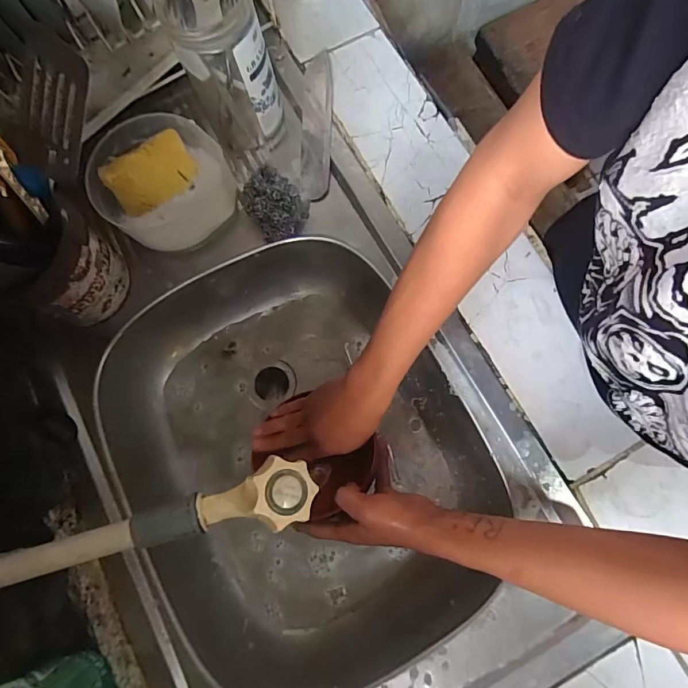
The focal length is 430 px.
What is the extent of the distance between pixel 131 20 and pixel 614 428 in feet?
2.549

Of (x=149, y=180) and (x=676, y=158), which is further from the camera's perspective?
(x=149, y=180)

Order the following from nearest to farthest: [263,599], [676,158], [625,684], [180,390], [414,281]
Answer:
[676,158], [414,281], [625,684], [263,599], [180,390]

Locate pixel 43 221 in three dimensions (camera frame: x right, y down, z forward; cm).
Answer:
(-29.5, -12.0, 42.6)

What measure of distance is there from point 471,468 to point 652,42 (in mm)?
445

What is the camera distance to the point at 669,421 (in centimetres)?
29.4

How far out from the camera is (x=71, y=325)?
0.505 m

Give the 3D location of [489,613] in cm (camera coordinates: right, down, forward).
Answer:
(14.4, 26.7, 43.0)

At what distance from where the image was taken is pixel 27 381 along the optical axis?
0.486 meters

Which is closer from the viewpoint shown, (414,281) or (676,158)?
(676,158)

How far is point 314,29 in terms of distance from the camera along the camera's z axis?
58.7cm

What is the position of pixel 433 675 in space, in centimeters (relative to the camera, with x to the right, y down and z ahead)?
(8.7, 32.3, 42.3)

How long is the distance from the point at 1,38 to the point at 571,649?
33.56 inches

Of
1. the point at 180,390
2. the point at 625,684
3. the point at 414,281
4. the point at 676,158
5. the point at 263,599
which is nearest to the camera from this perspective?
the point at 676,158

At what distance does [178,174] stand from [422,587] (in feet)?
1.871

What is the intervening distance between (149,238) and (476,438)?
442 mm

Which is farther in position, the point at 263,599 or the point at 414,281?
the point at 263,599

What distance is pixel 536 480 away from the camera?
0.452 meters

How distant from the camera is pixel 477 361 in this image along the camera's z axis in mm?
479

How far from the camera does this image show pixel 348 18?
58.2cm

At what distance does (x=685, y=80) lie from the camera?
0.188m

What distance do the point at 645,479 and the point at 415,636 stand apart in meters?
0.291

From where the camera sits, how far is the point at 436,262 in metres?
0.347
